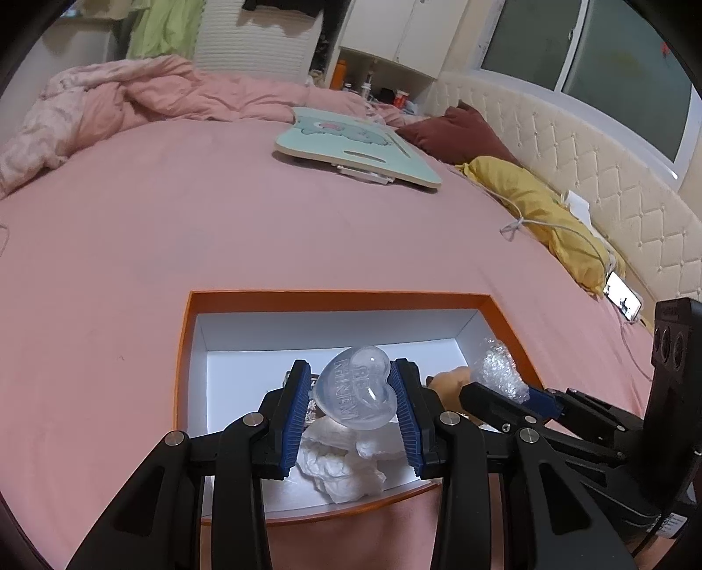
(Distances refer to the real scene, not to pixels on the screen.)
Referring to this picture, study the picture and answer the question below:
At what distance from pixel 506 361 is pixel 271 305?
0.475 ft

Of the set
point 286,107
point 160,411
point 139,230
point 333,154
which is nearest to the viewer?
point 160,411

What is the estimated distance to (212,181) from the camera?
35.7 cm

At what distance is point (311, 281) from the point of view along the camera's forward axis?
26.3 centimetres

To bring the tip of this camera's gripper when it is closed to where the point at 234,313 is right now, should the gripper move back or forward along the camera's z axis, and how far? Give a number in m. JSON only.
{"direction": "forward", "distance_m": 0.029}

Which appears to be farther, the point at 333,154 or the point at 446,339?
the point at 333,154

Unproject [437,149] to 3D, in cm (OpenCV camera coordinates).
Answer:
(31.0, -53.3, 83.0)

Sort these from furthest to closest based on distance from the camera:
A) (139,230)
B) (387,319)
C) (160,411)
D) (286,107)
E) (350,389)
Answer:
(286,107)
(139,230)
(387,319)
(160,411)
(350,389)

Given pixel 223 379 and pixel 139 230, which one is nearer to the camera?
pixel 223 379

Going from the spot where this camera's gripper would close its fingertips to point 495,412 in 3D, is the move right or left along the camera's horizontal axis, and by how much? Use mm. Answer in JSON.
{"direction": "right", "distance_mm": 76}

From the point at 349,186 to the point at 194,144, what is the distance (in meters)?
0.384

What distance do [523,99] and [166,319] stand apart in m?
1.390

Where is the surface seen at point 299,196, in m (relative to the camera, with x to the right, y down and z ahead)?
(-0.076, -0.152, 0.381)

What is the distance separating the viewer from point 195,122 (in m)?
0.600

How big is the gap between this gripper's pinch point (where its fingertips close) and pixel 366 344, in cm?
9.1

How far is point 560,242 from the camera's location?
1.701ft

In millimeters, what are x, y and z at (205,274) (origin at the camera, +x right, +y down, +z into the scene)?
(-137, -23, 231)

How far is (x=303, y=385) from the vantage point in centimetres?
10.4

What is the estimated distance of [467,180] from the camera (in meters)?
0.750

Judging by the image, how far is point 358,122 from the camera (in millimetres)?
822

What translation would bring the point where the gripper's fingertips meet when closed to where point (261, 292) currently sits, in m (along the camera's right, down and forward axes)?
(-0.052, -0.038, 0.024)

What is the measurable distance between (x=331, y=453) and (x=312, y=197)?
352 mm

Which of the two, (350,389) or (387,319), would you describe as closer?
(350,389)

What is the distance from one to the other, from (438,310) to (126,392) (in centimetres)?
25.1

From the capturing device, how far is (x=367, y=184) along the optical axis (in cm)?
48.1

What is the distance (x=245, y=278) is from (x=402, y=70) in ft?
5.684

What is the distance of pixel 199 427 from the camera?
4.96 inches
